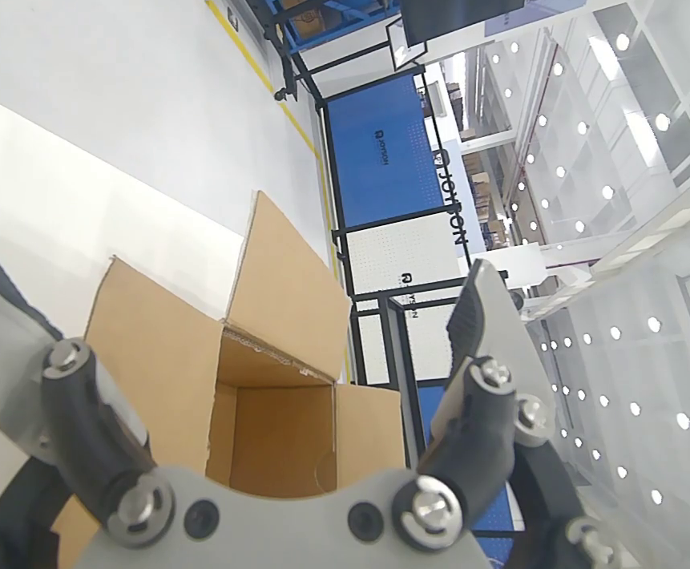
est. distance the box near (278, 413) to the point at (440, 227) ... 10 ft
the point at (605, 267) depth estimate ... 15 ft
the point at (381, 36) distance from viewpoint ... 10 ft
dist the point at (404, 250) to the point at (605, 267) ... 9 ft
